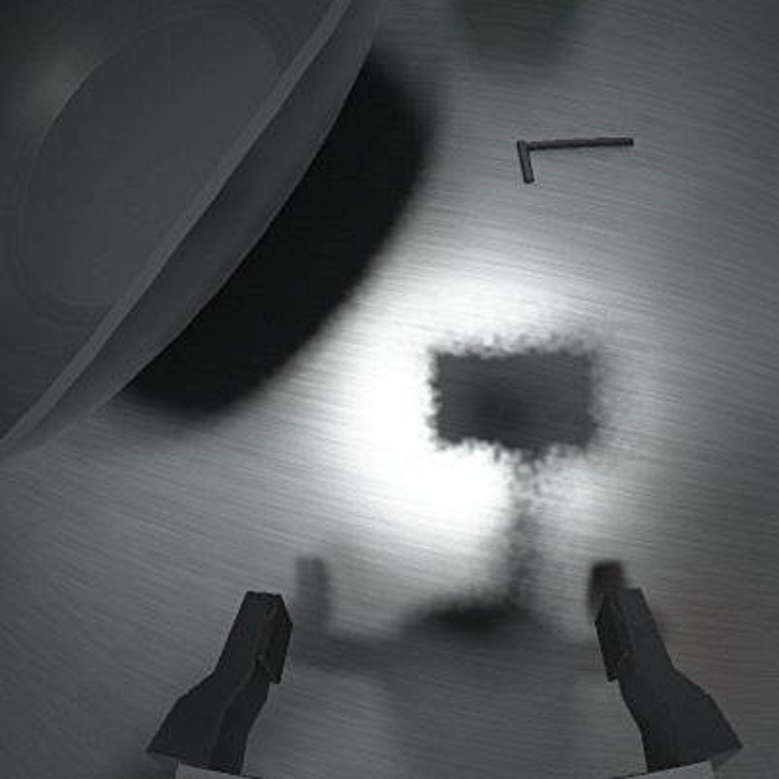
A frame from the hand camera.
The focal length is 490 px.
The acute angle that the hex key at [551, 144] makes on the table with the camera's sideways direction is 7 degrees.
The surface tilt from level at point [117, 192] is 0 degrees.
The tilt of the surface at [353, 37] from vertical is 10 degrees.
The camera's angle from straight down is 12 degrees.
